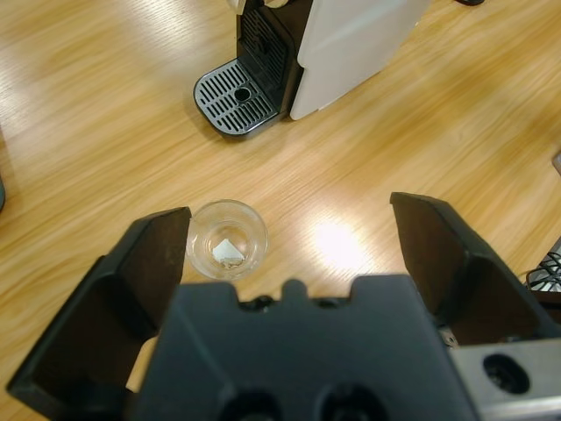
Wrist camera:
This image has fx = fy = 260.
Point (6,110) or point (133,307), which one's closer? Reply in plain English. Point (133,307) is closer.
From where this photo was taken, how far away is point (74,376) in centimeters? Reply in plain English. Its depth is about 6.4 cm.
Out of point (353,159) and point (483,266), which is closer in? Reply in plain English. Pretty sure it's point (483,266).
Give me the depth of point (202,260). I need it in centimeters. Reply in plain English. 29.2 cm from the camera.
